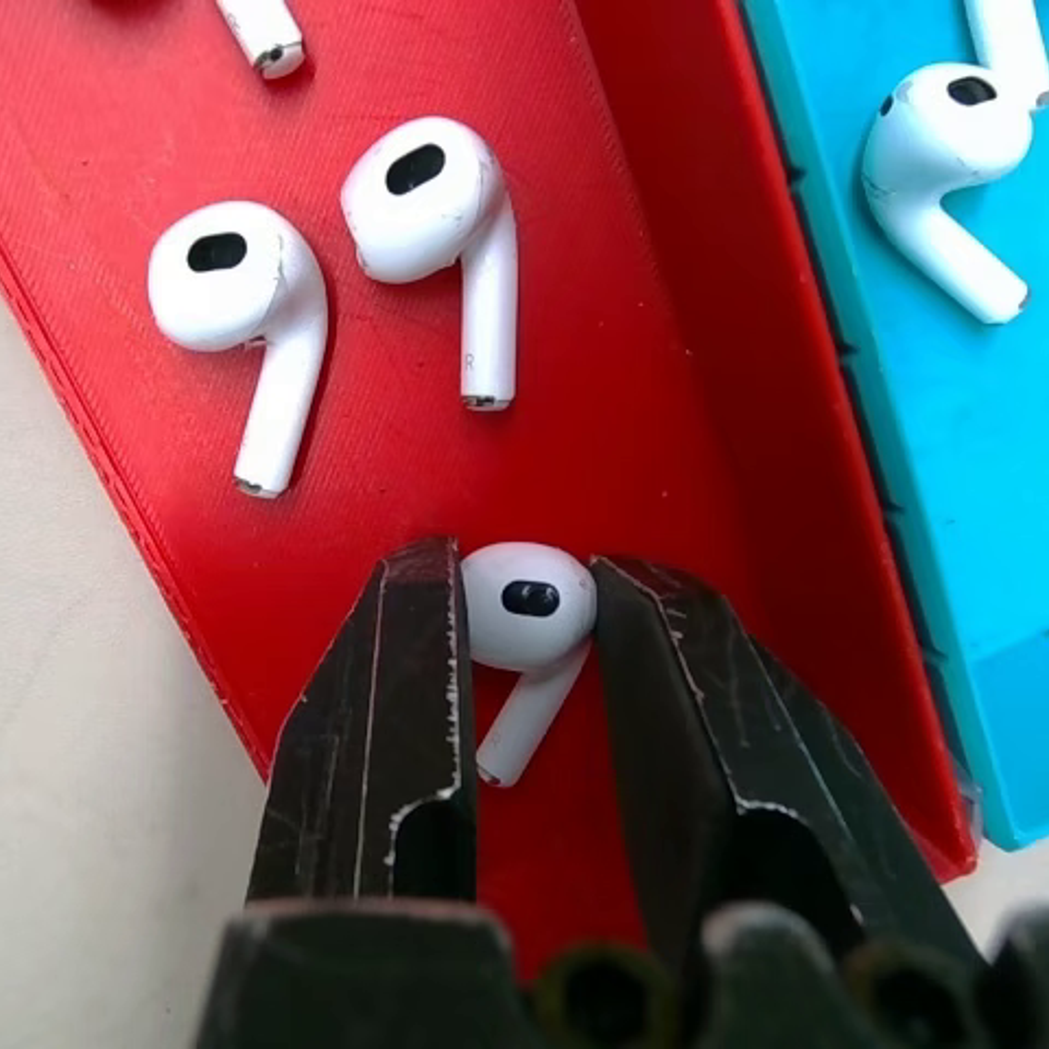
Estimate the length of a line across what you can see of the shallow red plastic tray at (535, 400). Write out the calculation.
Physical span: about 7.8 cm
Edge pixels: (124, 514), (825, 320)
Apparent span = sqrt((825 - 124)^2 + (514 - 320)^2) = 727 px
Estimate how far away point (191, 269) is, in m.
0.086
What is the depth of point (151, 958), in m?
0.115
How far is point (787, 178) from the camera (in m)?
0.075
